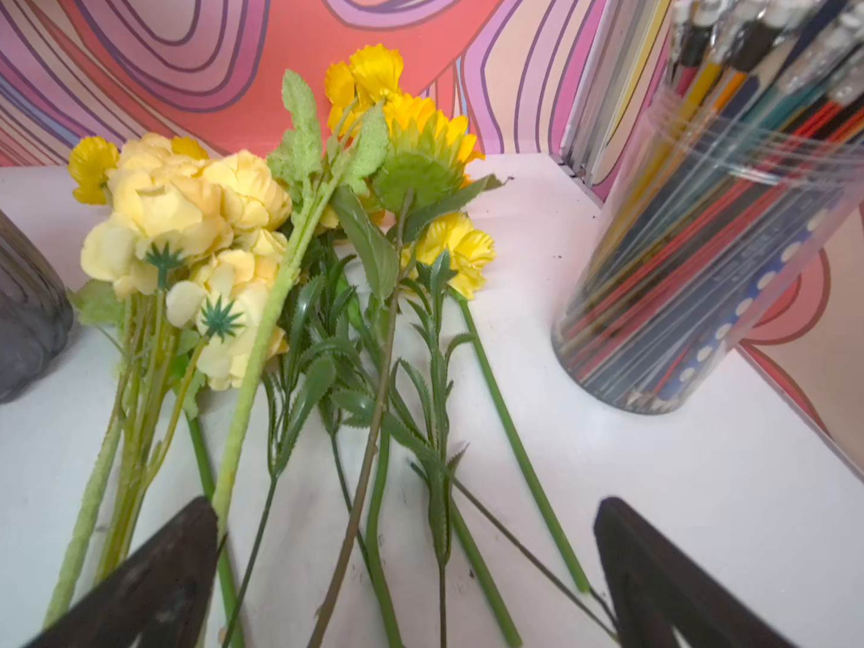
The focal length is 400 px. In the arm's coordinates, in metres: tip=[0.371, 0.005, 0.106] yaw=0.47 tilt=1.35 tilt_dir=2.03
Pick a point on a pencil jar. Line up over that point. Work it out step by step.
Pencil jar: pixel (732, 244)
Going straight down, the gripper lands at: (388, 630)
Gap right in the picture ~ 0.129 m
Gap up in the picture ~ 0.096 m
Picture right, in the arm's axes = (cos(yaw), sin(yaw)) = (cos(0.47), sin(0.47)) = (0.892, 0.453)
Picture up, in the arm's axes = (-sin(yaw), cos(yaw)) = (-0.453, 0.892)
Move = gap right * picture right + gap up * picture up = 0.129 * (0.892, 0.453) + 0.096 * (-0.453, 0.892) = (0.072, 0.144) m
Target = tip + move = (0.371, 0.005) + (0.072, 0.144) = (0.443, 0.149) m
Distance to move = sqrt(0.072**2 + 0.144**2) = 0.161 m
Already lined up (within 0.02 m)? 0.161 >= 0.02, so no
